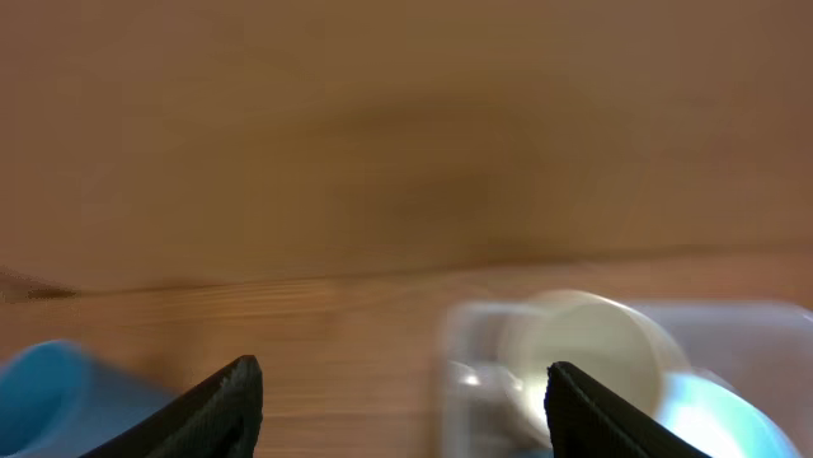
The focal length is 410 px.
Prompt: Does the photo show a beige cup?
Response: Yes

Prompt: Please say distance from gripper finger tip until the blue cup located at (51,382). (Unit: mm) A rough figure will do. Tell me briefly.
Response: 446 millimeters from the fingertips.

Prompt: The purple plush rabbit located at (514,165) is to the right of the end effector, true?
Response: No purple plush rabbit in view, so I can't say.

